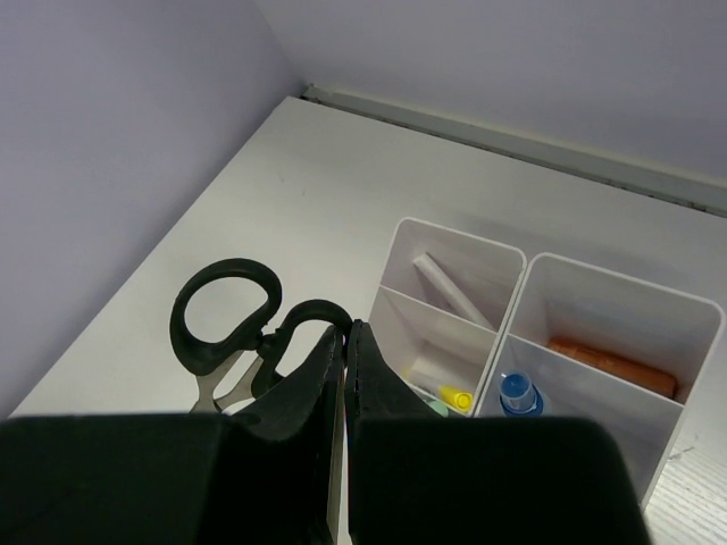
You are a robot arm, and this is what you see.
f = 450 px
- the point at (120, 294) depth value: 637mm.
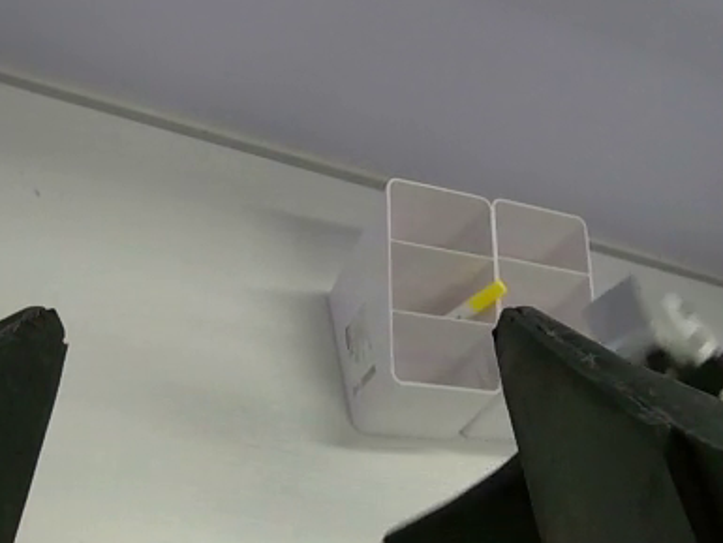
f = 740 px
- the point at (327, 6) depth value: 683mm.
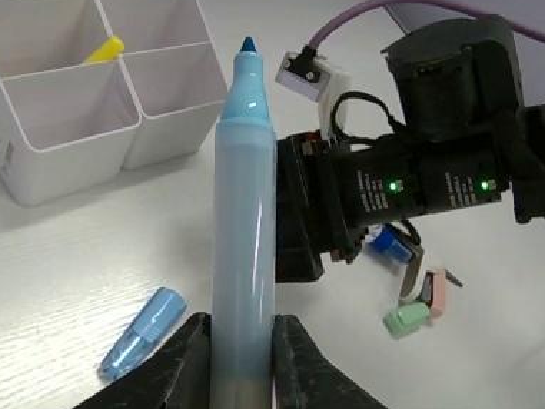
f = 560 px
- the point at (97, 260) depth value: 430mm.
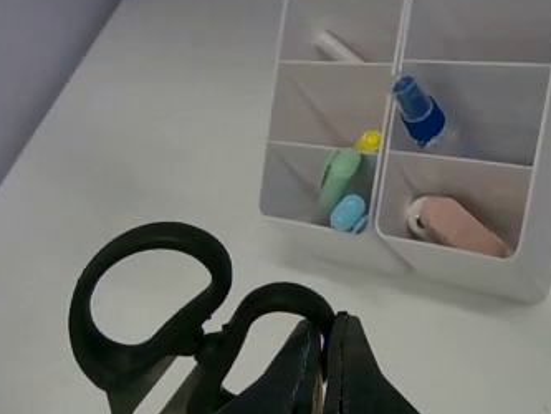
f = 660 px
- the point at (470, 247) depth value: 387mm.
